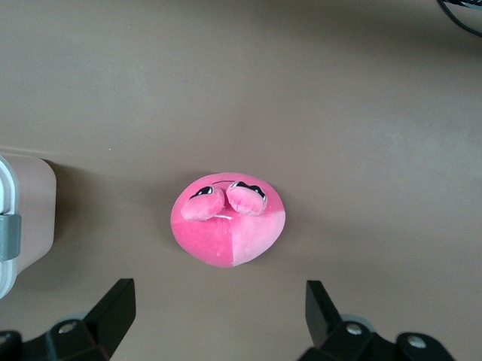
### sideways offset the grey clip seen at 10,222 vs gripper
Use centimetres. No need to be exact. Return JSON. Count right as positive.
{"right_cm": -30}

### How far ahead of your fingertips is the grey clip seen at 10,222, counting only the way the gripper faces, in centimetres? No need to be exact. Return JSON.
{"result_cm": 23}

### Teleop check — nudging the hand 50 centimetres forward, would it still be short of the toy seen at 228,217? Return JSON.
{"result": false}

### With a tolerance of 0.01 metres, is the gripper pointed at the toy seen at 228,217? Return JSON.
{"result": false}

